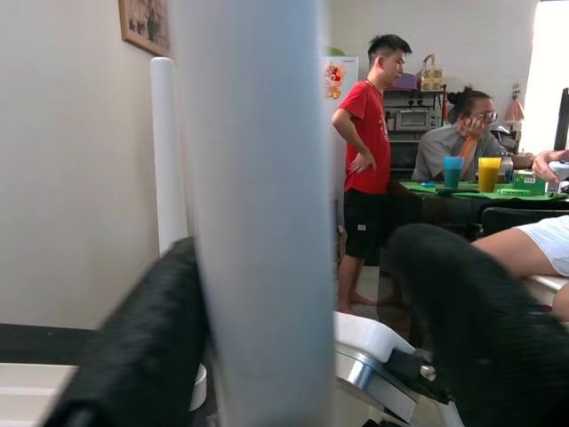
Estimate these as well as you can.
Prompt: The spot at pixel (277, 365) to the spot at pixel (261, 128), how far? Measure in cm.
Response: 5 cm

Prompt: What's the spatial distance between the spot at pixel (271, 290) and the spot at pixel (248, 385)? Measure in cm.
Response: 2 cm

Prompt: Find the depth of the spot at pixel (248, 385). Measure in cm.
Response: 8 cm

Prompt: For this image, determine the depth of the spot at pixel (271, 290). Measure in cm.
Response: 7 cm

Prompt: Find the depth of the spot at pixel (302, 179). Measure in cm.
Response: 7 cm

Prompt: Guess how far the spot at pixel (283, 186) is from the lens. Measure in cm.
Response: 7 cm

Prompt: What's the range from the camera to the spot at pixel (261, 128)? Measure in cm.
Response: 7 cm

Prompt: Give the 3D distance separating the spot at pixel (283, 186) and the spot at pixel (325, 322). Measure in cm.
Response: 3 cm

